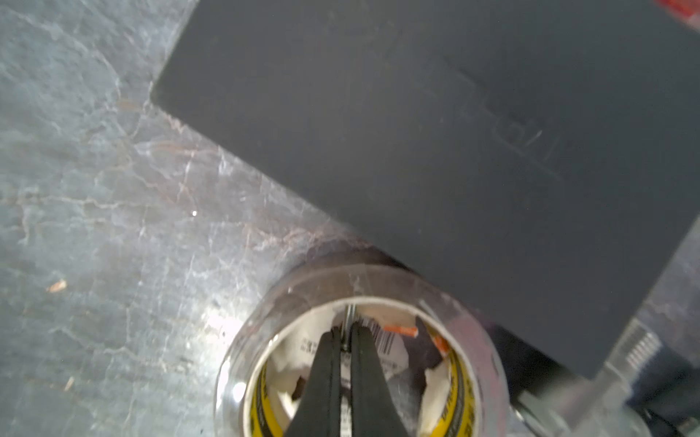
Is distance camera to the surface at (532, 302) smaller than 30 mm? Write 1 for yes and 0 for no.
0
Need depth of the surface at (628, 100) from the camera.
Approx. 75 mm.
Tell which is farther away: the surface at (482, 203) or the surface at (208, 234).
The surface at (208, 234).
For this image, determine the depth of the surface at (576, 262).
Approx. 77 mm.
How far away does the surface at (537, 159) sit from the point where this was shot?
Approx. 76 mm.
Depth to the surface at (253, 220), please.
Approx. 100 mm.
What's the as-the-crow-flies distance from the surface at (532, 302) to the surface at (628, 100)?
Approx. 65 mm.
